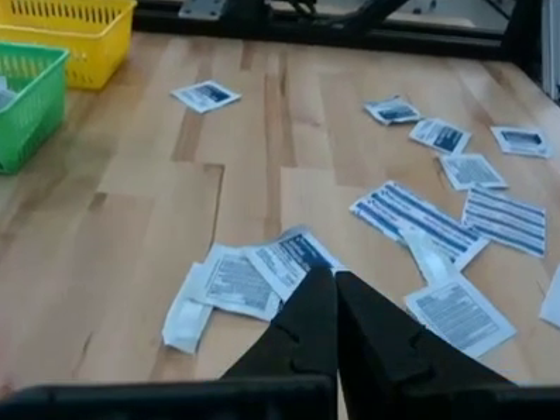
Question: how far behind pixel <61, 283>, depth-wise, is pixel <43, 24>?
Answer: 23.9 centimeters.

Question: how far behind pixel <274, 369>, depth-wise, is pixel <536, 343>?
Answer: 19.0 centimeters.

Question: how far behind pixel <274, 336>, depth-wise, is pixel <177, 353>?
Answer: 16.1 centimeters.

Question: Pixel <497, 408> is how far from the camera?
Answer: Close to 3.6 centimeters.

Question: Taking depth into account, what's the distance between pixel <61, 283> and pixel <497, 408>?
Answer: The distance is about 26.7 centimeters.

